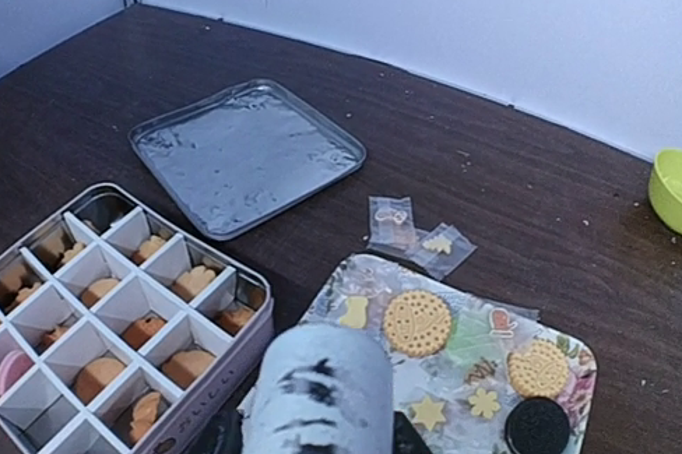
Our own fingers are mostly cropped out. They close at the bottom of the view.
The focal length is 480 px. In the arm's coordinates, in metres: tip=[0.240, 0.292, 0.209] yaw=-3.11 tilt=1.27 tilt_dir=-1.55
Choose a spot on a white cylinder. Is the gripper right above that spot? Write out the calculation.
White cylinder: pixel (320, 423)
Spot straight below the gripper: (309, 433)
Error right in the picture ~ 0.001 m
Error up in the picture ~ -0.010 m, ignoring height (the point only appears above the landing spot because of the viewpoint)
Picture right, in the arm's axes = (cos(yaw), sin(yaw)) = (cos(-3.11), sin(-3.11)) = (-1.000, -0.032)
Picture up, in the arm's axes = (-sin(yaw), cos(yaw)) = (0.032, -1.000)
Move = error right * picture right + error up * picture up = 0.001 * (-1.000, -0.032) + (-0.010) * (0.032, -1.000) = (-0.001, 0.010) m
Goal = tip + move = (0.240, 0.292) + (-0.001, 0.010) = (0.239, 0.302) m
Distance to move = sqrt((-0.001)**2 + 0.010**2) = 0.010 m
Lined up (within 0.02 m)? 0.010 < 0.02, so yes
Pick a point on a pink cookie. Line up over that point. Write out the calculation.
Pink cookie: pixel (17, 363)
Spot straight below the gripper: (309, 433)
Error right in the picture ~ -0.183 m
Error up in the picture ~ 0.079 m
Picture right, in the arm's axes = (cos(yaw), sin(yaw)) = (cos(-3.11), sin(-3.11)) = (-1.000, -0.032)
Picture up, in the arm's axes = (-sin(yaw), cos(yaw)) = (0.032, -1.000)
Move = error right * picture right + error up * picture up = -0.183 * (-1.000, -0.032) + 0.079 * (0.032, -1.000) = (0.186, -0.073) m
Goal = tip + move = (0.240, 0.292) + (0.186, -0.073) = (0.426, 0.219) m
Distance to move = sqrt(0.186**2 + (-0.073)**2) = 0.200 m
Already lined up (within 0.02 m)? 0.200 >= 0.02, so no
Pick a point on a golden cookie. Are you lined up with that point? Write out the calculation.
Golden cookie: pixel (417, 316)
Spot straight below the gripper: (309, 433)
Error right in the picture ~ 0.079 m
Error up in the picture ~ 0.140 m
Picture right, in the arm's axes = (cos(yaw), sin(yaw)) = (cos(-3.11), sin(-3.11)) = (-1.000, -0.032)
Picture up, in the arm's axes = (-sin(yaw), cos(yaw)) = (0.032, -1.000)
Move = error right * picture right + error up * picture up = 0.079 * (-1.000, -0.032) + 0.140 * (0.032, -1.000) = (-0.075, -0.143) m
Goal = tip + move = (0.240, 0.292) + (-0.075, -0.143) = (0.165, 0.149) m
Distance to move = sqrt((-0.075)**2 + (-0.143)**2) = 0.161 m
Lined up (within 0.02 m)? 0.161 >= 0.02, so no
